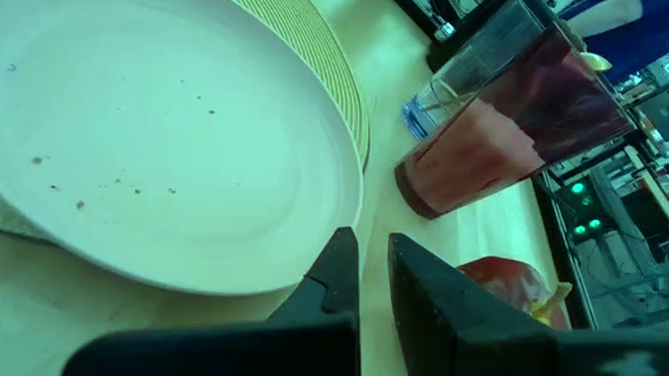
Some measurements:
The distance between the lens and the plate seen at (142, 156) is 17.4 centimetres.
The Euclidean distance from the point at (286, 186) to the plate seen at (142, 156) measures 7.9 centimetres.
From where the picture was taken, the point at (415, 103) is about 41.0 centimetres away.
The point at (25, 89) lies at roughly 14.8 centimetres from the camera.
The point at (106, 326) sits 14.1 centimetres from the camera.
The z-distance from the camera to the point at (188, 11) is 23.7 centimetres.
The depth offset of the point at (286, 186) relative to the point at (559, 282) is -24.1 centimetres.
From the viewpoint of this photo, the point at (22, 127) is 14.1 centimetres away.
